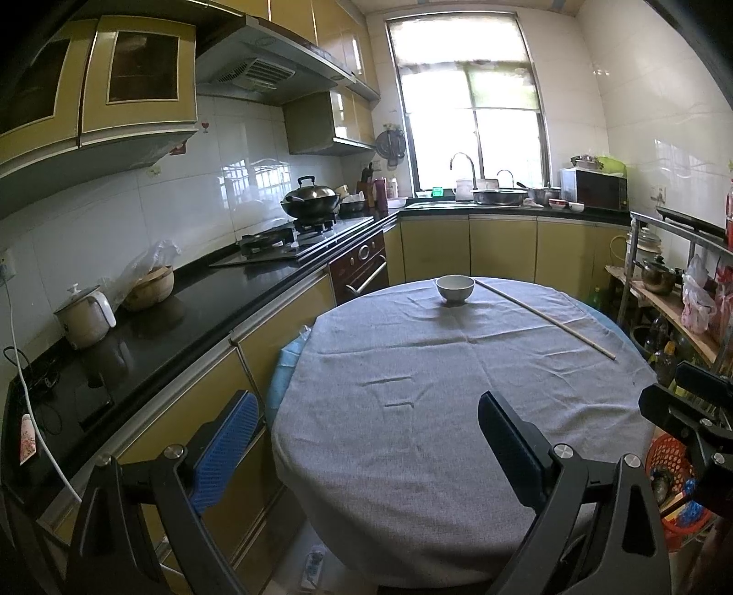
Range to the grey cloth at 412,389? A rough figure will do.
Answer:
50 cm
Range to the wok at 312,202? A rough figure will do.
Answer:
121 cm
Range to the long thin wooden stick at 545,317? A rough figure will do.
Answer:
63 cm
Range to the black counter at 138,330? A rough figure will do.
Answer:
51 cm
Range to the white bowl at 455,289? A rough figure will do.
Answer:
74 cm
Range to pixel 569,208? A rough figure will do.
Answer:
132 cm
